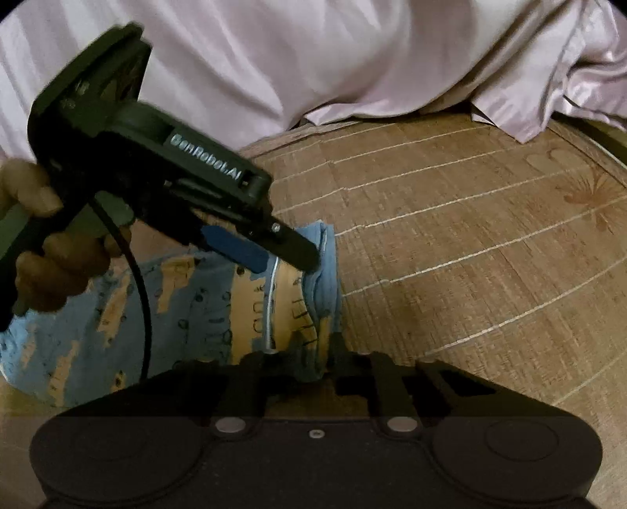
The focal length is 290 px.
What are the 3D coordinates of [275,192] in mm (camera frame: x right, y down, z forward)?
(-51, -91, 323)

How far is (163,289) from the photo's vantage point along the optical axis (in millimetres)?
250

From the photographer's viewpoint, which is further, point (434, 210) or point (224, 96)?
point (224, 96)

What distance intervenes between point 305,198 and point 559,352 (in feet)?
0.871

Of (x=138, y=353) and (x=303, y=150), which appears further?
(x=303, y=150)

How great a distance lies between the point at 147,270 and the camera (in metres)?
0.279

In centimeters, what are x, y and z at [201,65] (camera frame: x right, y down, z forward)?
(-17.7, -31.0, 32.9)

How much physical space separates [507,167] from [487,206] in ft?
0.239

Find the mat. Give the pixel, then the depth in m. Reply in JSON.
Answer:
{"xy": [470, 255], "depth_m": 0.179}

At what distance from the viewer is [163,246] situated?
0.299 metres

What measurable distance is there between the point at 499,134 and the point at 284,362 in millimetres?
342

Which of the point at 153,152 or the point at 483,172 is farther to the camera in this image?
the point at 483,172

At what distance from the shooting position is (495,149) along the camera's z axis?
249mm

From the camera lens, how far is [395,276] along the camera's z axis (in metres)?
0.186

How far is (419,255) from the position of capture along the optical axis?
192mm

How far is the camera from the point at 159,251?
0.294 m

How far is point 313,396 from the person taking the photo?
0.150 metres

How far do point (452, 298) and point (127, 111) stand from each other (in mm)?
194
